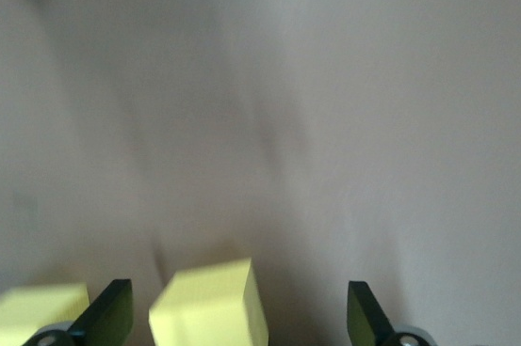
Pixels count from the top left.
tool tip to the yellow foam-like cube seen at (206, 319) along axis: 51 millimeters
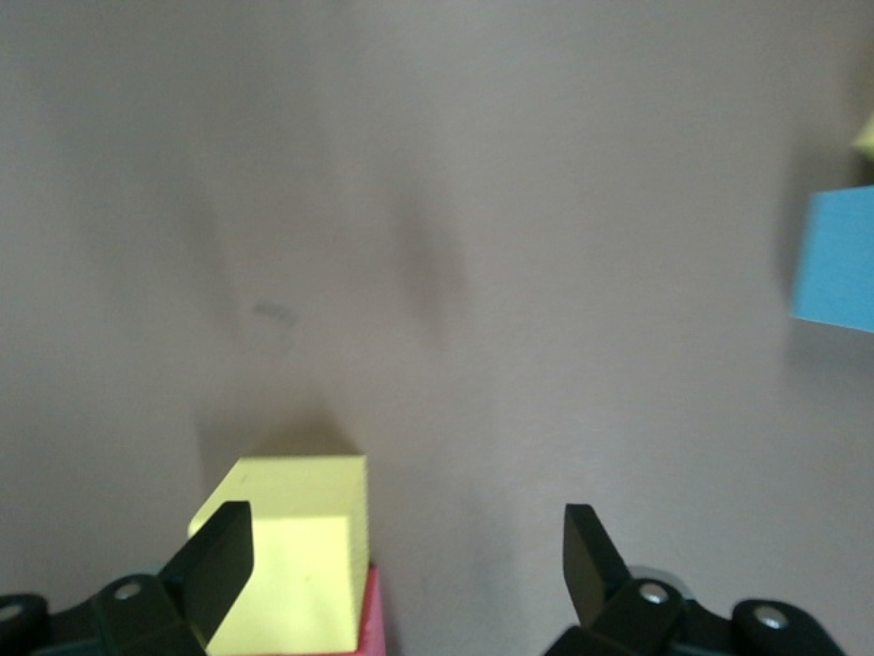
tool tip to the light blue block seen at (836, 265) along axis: 79 millimeters
